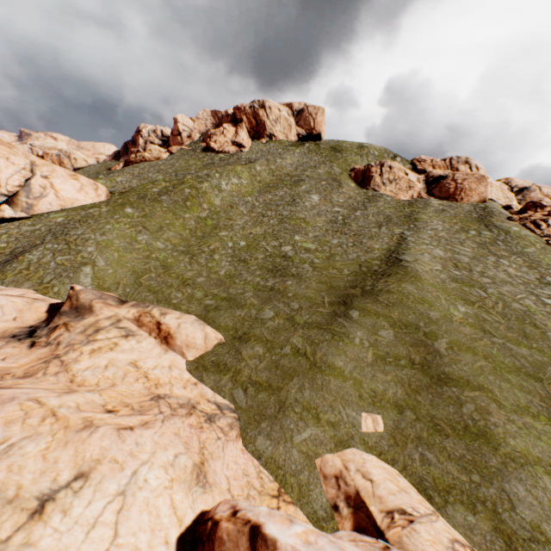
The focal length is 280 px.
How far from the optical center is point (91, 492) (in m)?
6.78

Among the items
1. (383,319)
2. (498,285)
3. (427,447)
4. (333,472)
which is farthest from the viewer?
(498,285)

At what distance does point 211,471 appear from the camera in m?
9.69

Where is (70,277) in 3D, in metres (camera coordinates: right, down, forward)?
(-17.28, 0.18, 23.19)

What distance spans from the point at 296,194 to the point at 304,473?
141 feet

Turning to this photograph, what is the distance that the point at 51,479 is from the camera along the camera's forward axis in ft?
21.9

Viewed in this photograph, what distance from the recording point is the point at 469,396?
566 inches

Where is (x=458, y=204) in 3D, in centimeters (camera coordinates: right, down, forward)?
(2957, -1148, 4453)

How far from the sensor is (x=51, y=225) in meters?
30.4

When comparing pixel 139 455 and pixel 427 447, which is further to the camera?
pixel 427 447

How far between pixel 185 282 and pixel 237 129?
6338 centimetres

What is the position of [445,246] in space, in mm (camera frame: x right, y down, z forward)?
(19239, -3263, 31172)

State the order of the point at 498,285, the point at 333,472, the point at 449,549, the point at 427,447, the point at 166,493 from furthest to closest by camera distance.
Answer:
the point at 498,285
the point at 427,447
the point at 333,472
the point at 449,549
the point at 166,493

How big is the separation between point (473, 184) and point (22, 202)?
2549 inches

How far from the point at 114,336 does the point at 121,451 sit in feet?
33.2

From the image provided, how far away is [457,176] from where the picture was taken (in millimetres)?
48844

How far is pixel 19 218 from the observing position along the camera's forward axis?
102 feet

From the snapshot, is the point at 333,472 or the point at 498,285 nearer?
the point at 333,472

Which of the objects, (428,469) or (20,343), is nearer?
(428,469)

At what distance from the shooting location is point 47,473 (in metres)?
6.74

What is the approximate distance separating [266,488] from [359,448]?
4473 millimetres

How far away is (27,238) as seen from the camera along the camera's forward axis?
28234 millimetres

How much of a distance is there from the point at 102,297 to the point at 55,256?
9.97 m
